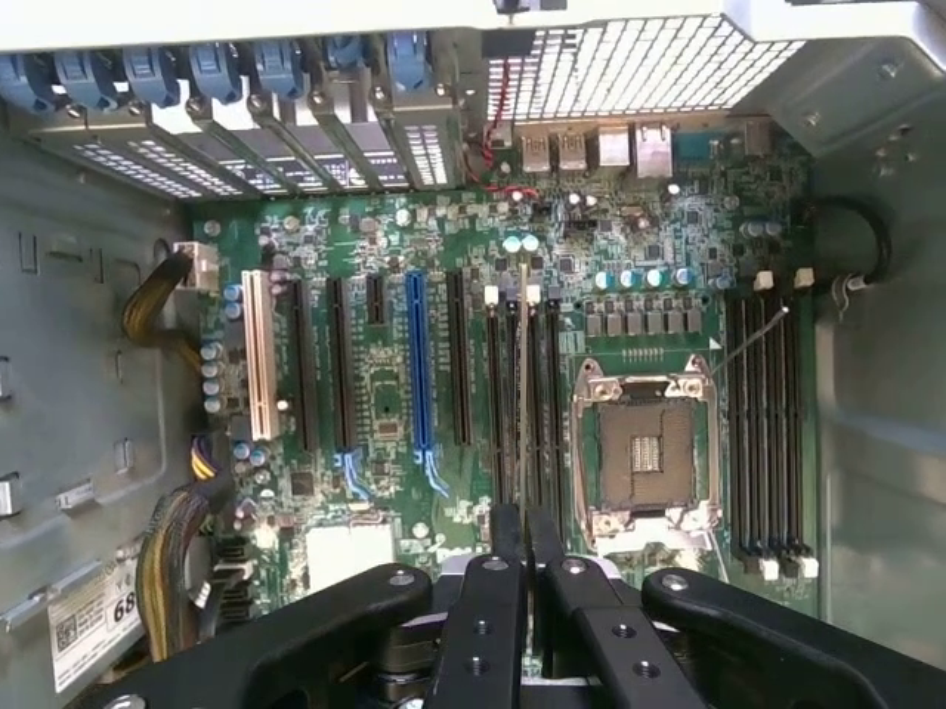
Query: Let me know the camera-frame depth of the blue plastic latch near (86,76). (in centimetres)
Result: About 17.7 centimeters
